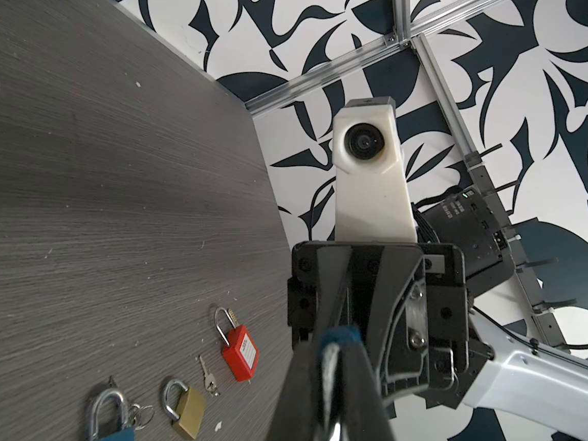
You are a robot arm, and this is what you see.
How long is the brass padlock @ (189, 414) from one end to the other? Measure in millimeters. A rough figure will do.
Estimated 46 mm.
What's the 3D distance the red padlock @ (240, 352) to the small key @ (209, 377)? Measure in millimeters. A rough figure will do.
Around 46 mm, point to point.
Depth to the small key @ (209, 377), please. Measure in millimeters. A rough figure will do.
376 mm from the camera.
